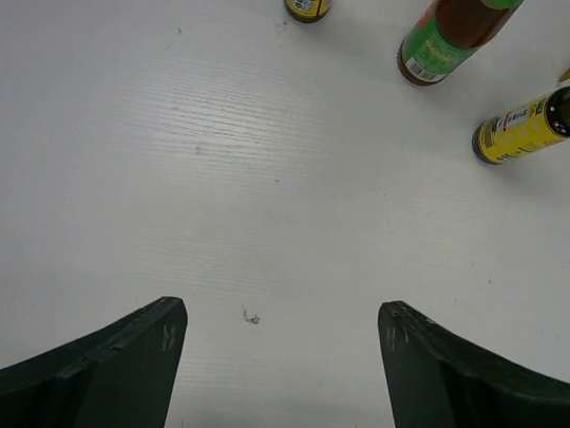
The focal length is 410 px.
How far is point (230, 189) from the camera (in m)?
0.375
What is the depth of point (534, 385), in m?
0.074
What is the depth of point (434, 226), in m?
0.395
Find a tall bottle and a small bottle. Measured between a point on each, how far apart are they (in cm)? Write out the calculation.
Tall bottle: at (453, 26), depth ≈ 29.3 cm
Small bottle: at (561, 115), depth ≈ 28.7 cm
Difference across the image ≈ 9.9 cm
Depth difference = 29.3 - 28.7 = 0.6 cm
Distance = √(difference across the image² + depth difference²) = √(9.9² + 0.6²) = 9.9 cm
